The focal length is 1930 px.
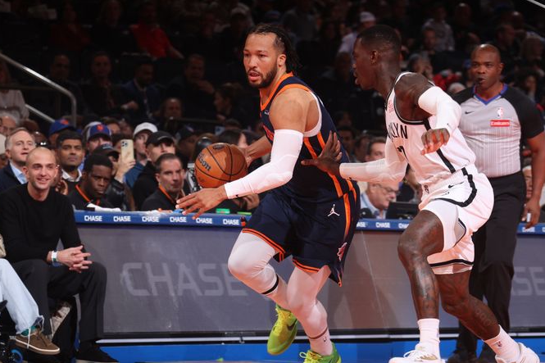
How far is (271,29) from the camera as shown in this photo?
12210 millimetres

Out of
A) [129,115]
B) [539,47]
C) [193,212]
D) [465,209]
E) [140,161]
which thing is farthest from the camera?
[539,47]

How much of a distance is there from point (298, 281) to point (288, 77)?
4.22 ft

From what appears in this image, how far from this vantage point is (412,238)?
10.2 metres

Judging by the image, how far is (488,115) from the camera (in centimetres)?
1557

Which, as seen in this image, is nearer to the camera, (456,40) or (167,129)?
(167,129)

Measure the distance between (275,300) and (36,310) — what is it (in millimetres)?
2479

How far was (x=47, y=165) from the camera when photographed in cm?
1530

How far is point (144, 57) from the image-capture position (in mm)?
27612

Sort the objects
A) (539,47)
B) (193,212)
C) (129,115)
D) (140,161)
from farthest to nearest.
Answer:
(539,47), (129,115), (140,161), (193,212)

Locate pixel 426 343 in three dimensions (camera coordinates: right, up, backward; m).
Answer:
(0.78, -0.82, -9.77)

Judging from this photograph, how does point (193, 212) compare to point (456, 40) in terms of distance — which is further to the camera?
point (456, 40)

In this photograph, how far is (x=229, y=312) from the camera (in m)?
16.4

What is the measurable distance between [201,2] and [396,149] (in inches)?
815

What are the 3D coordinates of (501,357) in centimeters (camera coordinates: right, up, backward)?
(134, -103, -1126)

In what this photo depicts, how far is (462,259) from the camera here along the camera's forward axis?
36.8ft

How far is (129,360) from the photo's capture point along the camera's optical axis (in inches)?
611

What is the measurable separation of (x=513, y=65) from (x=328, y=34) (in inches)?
179

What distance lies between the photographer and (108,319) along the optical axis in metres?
15.5

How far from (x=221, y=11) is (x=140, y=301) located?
16578 millimetres

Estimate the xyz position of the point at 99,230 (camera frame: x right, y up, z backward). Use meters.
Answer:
(-1.42, -0.40, -15.88)

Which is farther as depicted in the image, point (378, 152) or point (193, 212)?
point (378, 152)

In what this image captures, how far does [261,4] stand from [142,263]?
57.6 feet
